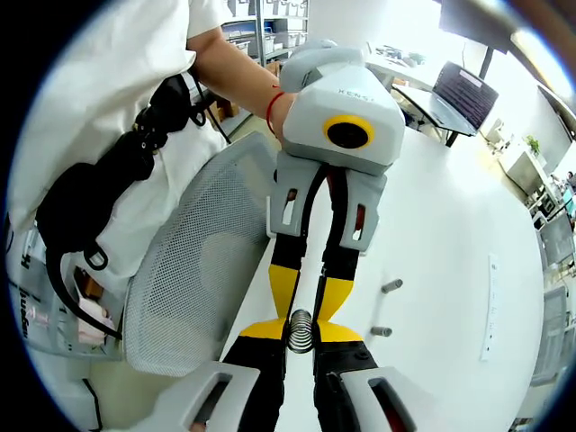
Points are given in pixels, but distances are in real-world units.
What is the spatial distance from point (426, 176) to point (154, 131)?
1.982ft

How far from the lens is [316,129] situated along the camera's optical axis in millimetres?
94

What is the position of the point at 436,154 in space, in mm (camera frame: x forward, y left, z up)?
(500, -488, 266)

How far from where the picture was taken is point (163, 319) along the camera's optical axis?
7.66 inches

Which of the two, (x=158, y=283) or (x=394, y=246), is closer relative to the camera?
(x=158, y=283)

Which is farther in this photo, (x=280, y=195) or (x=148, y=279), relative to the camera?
(x=148, y=279)

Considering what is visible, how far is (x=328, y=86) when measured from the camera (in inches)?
2.89

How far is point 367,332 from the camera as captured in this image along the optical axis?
0.278 meters

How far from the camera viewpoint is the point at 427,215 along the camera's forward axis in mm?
385

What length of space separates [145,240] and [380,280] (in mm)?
372

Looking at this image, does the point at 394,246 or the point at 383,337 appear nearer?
the point at 383,337

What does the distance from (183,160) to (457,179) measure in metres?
0.726

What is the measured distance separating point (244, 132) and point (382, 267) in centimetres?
182.6

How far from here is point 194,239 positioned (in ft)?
0.870

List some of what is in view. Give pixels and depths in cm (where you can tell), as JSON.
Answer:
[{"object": "grey mesh chair", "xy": [190, 280]}, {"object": "spring", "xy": [299, 332], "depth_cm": 10.0}, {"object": "thin metal pin", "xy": [392, 286], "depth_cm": 27.2}]

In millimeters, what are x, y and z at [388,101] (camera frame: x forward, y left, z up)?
(74, -47, 67)

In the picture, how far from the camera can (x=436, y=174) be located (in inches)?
17.82

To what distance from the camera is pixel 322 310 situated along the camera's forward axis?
126mm
